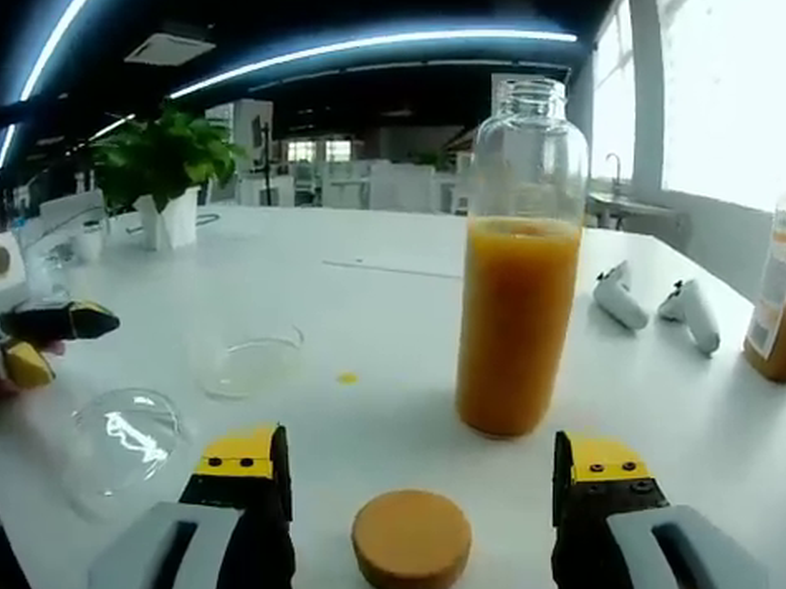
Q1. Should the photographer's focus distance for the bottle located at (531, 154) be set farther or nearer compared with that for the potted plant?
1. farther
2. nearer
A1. 2. nearer

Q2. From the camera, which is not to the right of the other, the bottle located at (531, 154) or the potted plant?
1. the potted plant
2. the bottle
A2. 1. the potted plant

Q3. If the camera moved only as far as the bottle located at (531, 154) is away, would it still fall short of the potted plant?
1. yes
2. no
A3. 1. yes

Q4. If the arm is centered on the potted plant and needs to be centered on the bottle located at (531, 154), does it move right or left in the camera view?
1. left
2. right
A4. 2. right

